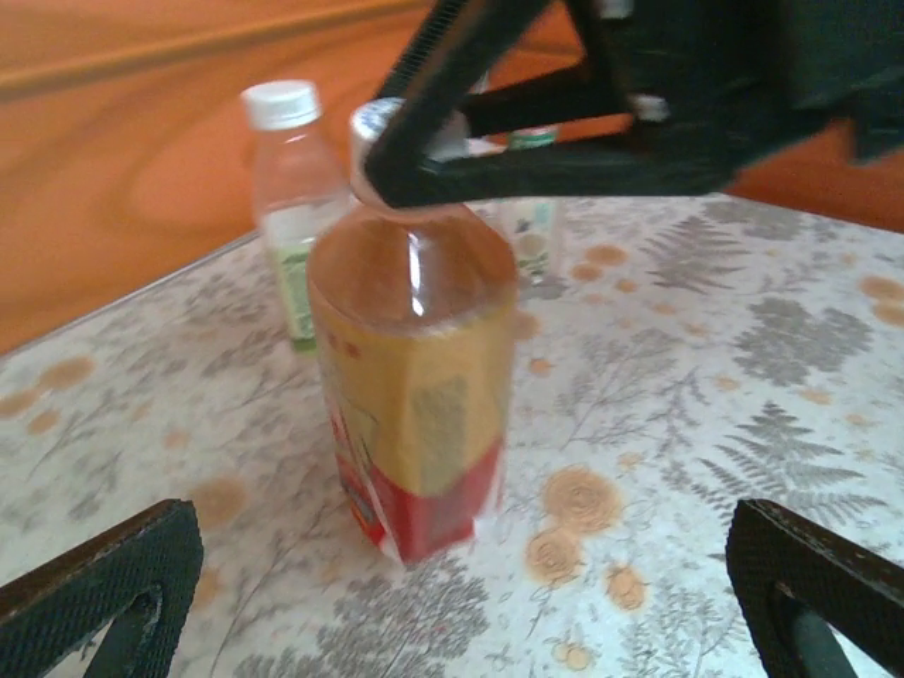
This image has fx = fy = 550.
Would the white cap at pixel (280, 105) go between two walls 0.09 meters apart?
yes
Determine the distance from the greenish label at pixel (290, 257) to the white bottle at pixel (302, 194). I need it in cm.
Best guess: 3.9 centimeters.
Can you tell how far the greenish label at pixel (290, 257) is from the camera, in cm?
Depth: 33.9 centimeters.
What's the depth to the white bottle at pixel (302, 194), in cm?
Maybe 32.9 centimeters.
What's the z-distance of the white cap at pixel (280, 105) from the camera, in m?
Its depth is about 0.297 meters.
